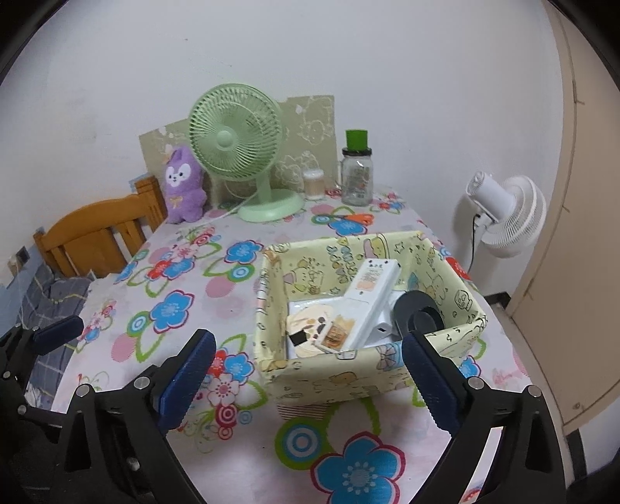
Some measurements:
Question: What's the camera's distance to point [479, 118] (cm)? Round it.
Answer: 52 cm

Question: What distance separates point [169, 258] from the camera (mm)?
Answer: 463 mm

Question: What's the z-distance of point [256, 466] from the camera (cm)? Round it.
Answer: 16 cm

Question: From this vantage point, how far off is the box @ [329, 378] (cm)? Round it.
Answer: 16 cm

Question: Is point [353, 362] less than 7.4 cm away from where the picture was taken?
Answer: No

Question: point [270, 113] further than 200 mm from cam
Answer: Yes

